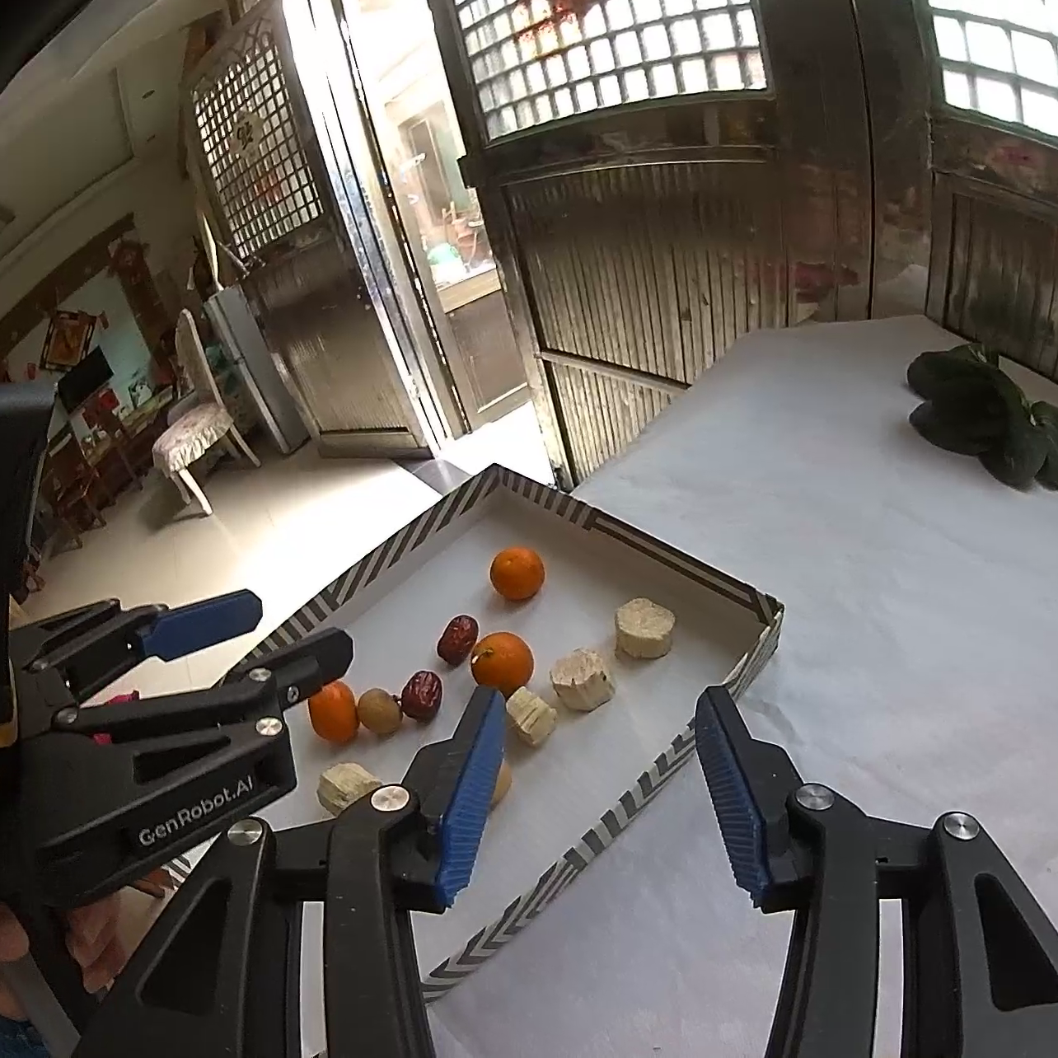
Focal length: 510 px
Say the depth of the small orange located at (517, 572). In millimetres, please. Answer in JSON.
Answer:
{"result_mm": 289}
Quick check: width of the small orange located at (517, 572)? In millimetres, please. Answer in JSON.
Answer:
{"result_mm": 32}
